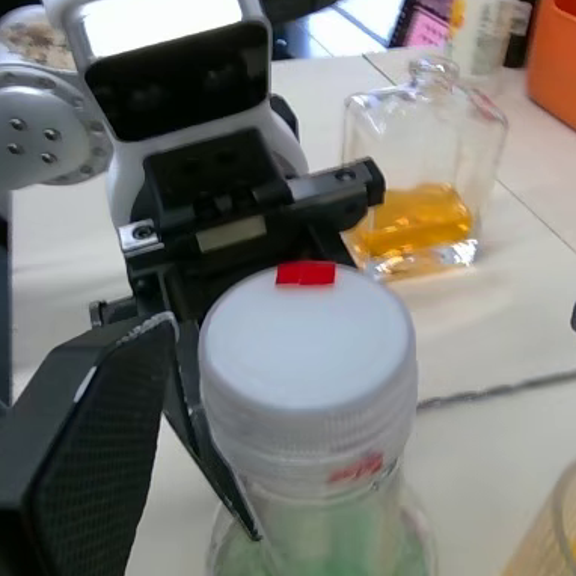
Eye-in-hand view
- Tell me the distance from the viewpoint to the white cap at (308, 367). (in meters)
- 0.094 meters
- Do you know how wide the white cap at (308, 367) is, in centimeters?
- 3.6 centimeters
